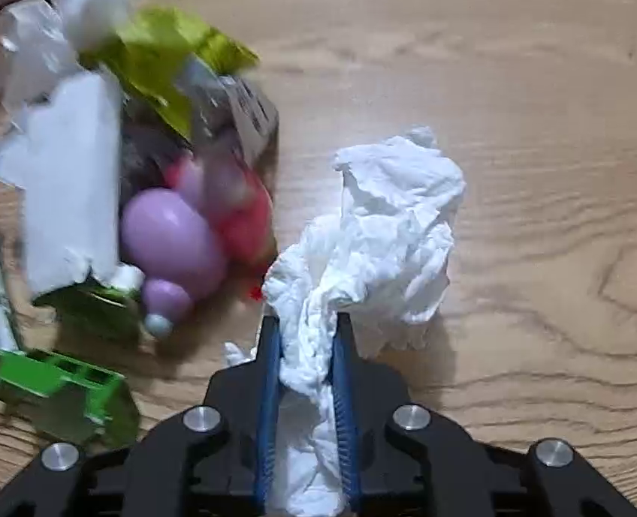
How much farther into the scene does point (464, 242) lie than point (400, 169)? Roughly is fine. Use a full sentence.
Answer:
Seen from the camera, point (464, 242) lies further off than point (400, 169) by about 0.05 metres.
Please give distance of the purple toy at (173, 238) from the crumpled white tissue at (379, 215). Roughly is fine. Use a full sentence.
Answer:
The distance separating the purple toy at (173, 238) and the crumpled white tissue at (379, 215) is roughly 0.08 metres.
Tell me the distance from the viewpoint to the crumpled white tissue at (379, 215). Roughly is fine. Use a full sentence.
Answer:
The crumpled white tissue at (379, 215) is at a depth of 0.13 metres.
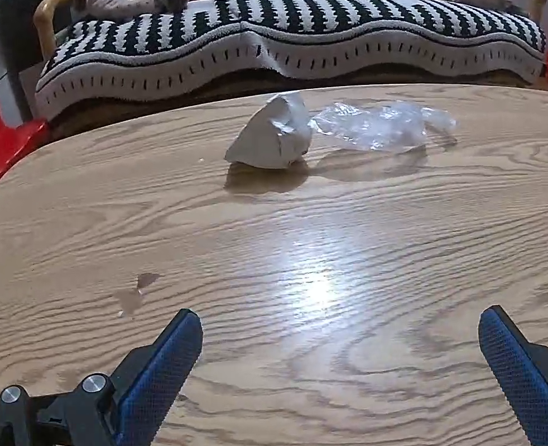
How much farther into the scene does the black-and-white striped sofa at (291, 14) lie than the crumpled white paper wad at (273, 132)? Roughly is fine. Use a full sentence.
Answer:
Seen from the camera, the black-and-white striped sofa at (291, 14) lies further off than the crumpled white paper wad at (273, 132) by about 0.48 metres.
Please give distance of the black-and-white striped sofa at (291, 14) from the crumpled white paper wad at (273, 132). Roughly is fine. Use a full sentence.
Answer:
The distance separating the black-and-white striped sofa at (291, 14) and the crumpled white paper wad at (273, 132) is roughly 0.67 metres.
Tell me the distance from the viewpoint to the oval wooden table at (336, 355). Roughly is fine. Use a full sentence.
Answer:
The oval wooden table at (336, 355) is at a depth of 0.20 metres.
